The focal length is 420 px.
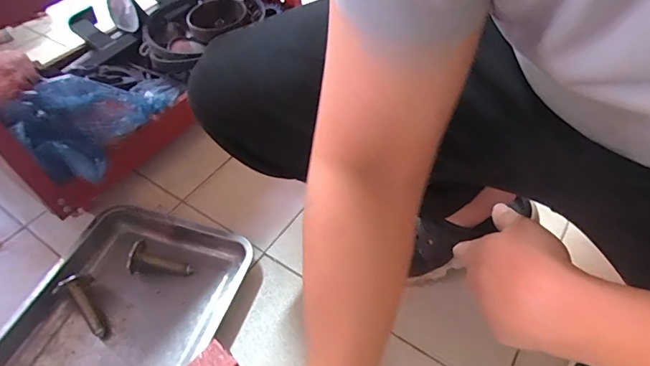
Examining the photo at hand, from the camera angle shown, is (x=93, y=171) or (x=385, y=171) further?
(x=93, y=171)

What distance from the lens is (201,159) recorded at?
0.799m

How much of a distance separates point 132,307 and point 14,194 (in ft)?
1.082

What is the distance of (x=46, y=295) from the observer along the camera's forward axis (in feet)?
1.982

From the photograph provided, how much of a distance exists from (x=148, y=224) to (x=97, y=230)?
80mm

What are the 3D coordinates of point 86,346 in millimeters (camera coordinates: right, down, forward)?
(-333, 229, 588)

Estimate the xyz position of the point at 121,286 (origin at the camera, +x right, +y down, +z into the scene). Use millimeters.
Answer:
(-314, 160, 651)

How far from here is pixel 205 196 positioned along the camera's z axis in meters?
0.781

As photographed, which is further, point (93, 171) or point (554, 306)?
point (93, 171)

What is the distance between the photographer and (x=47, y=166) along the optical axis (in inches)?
23.98

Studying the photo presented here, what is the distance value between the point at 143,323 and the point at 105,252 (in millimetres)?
141

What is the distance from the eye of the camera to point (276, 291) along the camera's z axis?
0.648m

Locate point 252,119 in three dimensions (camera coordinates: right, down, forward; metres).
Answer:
(-0.068, -0.059, 0.391)

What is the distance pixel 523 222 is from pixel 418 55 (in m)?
0.144

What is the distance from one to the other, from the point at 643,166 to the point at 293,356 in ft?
1.542

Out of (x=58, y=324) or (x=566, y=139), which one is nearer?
(x=566, y=139)

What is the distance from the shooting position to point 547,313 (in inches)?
9.31

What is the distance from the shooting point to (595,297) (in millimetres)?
228

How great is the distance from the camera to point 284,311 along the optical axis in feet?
2.067

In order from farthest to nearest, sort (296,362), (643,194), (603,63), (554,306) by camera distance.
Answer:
(296,362) > (643,194) > (554,306) > (603,63)

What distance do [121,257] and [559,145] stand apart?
24.79 inches

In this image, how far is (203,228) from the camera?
67.2 centimetres

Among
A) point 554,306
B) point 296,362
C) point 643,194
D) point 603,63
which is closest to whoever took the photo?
point 603,63
